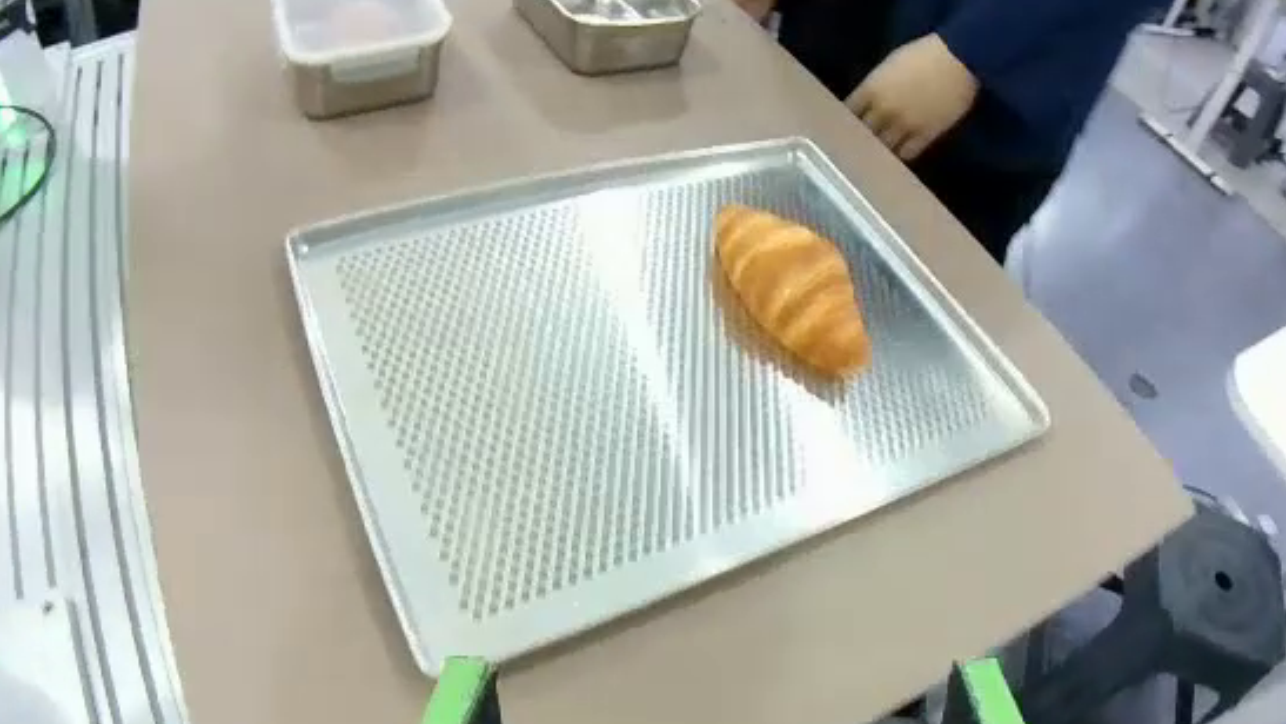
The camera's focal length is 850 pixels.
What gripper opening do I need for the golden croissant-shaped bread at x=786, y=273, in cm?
about 6.6cm
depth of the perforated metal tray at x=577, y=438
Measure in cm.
about 45.0cm
